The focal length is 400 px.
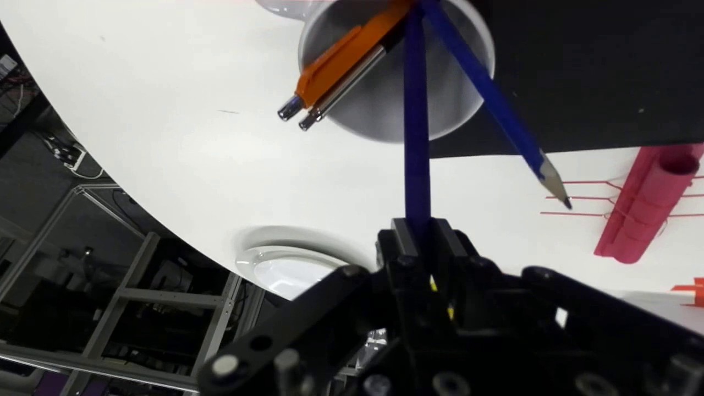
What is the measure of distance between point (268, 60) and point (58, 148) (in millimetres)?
1939

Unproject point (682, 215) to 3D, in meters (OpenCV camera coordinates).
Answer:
(0.319, 0.015, 0.385)

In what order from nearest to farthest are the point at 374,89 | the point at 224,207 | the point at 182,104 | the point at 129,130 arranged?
the point at 374,89
the point at 182,104
the point at 129,130
the point at 224,207

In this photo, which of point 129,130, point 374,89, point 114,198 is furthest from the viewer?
point 114,198

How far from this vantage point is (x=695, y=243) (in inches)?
16.59

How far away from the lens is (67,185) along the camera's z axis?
2.059 meters

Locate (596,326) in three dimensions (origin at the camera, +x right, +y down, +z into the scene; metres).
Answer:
(0.065, 0.034, 0.107)

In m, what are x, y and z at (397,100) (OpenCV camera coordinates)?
(0.026, -0.056, 0.225)

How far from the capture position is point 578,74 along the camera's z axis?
280mm

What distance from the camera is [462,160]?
0.377 meters

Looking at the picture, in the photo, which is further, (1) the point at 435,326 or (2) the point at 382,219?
(2) the point at 382,219

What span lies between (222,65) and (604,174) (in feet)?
1.145

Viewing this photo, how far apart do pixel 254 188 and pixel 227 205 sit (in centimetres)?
6.7

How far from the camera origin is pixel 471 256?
0.432 feet

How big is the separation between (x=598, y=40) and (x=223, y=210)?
0.452m

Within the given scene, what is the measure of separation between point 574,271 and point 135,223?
7.591ft

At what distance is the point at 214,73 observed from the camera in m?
0.346

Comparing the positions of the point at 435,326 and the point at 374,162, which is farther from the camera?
the point at 374,162

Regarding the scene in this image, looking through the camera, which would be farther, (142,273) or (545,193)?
(142,273)

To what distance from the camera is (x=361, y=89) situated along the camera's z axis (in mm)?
218

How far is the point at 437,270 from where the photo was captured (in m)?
0.149

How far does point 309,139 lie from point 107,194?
205.5 centimetres

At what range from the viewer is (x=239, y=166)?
45.0 cm
